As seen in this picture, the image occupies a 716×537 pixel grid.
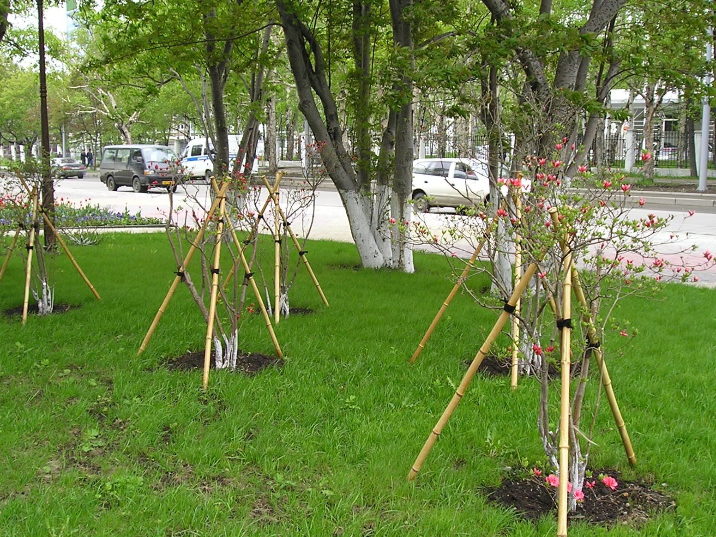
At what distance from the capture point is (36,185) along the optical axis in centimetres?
730

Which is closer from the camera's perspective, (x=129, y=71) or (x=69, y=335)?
(x=69, y=335)

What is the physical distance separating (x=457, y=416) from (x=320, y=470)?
108cm

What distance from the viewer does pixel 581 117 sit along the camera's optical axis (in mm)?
6972

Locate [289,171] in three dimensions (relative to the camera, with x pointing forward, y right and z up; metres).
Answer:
(37.33, -3.50, 4.89)

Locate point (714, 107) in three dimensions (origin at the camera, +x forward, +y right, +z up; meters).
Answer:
(8.89, 4.27, 1.92)

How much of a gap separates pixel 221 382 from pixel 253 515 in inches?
69.4

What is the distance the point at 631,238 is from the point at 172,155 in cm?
2584

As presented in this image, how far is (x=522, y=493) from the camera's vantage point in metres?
3.73

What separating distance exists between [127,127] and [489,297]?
1468 inches

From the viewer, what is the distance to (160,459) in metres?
4.02

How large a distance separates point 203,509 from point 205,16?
8.02 m

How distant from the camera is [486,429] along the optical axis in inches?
174

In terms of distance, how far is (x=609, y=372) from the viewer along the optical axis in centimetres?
547

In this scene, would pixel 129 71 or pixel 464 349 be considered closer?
pixel 464 349

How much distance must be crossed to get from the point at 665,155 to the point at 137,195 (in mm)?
24960

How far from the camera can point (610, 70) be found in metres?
7.95

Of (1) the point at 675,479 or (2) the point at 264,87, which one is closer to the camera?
(1) the point at 675,479

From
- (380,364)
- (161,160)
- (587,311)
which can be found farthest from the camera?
(161,160)

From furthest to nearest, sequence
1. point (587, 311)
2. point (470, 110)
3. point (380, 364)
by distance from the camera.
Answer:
point (470, 110) > point (380, 364) > point (587, 311)

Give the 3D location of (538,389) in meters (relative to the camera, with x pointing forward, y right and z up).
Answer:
(5.13, 1.26, -0.84)

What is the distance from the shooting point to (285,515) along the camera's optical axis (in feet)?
11.4

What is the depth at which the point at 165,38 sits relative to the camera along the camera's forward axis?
994 centimetres
